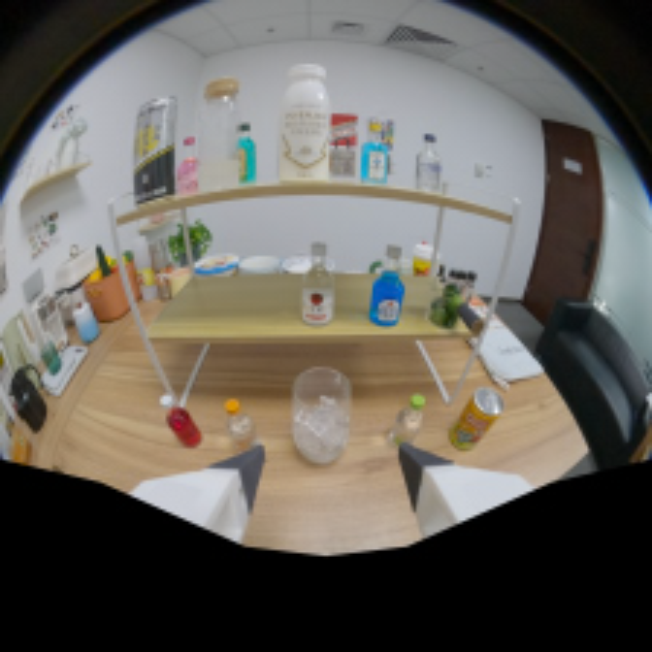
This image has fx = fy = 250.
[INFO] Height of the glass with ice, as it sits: 131 mm.
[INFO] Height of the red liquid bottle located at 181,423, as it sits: 97 mm.
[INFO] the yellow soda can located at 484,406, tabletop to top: 94 mm.
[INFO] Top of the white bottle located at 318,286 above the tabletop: 250 mm.
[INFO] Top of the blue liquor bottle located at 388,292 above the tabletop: 250 mm.
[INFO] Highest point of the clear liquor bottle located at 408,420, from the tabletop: 101 mm.
